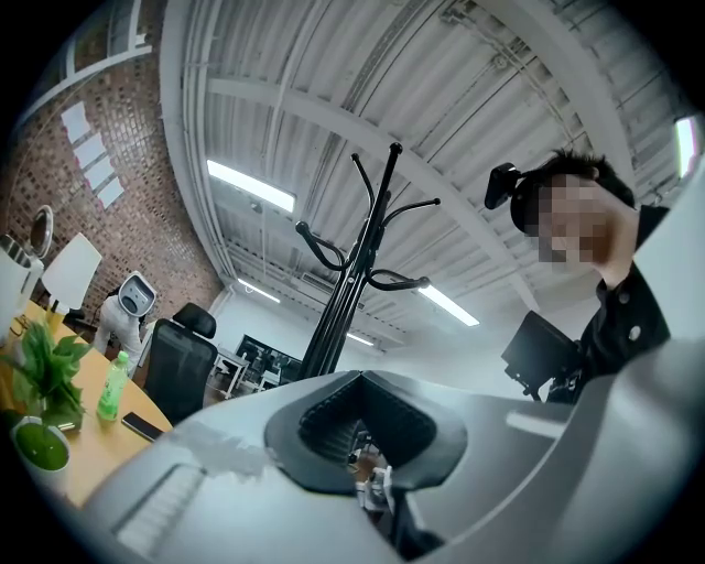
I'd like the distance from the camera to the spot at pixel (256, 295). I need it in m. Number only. 4.52
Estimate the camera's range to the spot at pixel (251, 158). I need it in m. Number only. 1.60
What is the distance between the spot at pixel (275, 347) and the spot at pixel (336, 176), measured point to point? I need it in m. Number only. 4.56
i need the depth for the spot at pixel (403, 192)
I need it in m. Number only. 1.63
